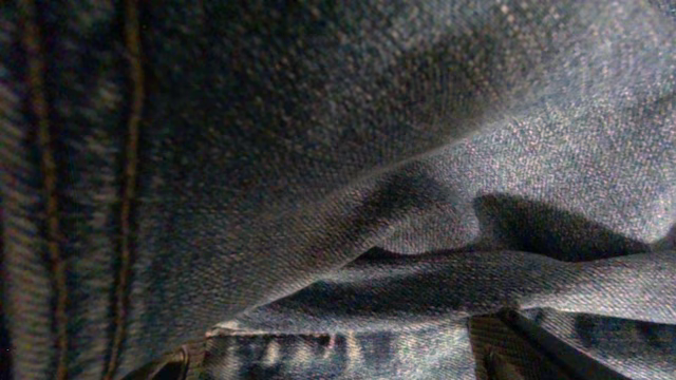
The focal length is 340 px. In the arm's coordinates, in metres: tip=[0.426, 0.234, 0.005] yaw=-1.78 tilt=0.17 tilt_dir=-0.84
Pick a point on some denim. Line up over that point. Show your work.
Denim: pixel (313, 177)
Where the gripper would land: (332, 298)
Gap right in the picture ≈ -0.006 m
Gap up in the picture ≈ 0.041 m
Picture right, in the arm's axes = (cos(yaw), sin(yaw)) = (cos(-1.78), sin(-1.78)) = (-0.208, -0.978)
Picture up, in the arm's axes = (-sin(yaw), cos(yaw)) = (0.978, -0.208)
Move = gap right · picture right + gap up · picture up = -0.006 · (-0.208, -0.978) + 0.041 · (0.978, -0.208) = (0.041, -0.003) m
New position = tip + move = (0.426, 0.234) + (0.041, -0.003) = (0.467, 0.231) m
Distance to move = √(0.041² + (-0.003)²) = 0.041 m
Already lined up (within 0.02 m)? 0.041 ≥ 0.02, so no
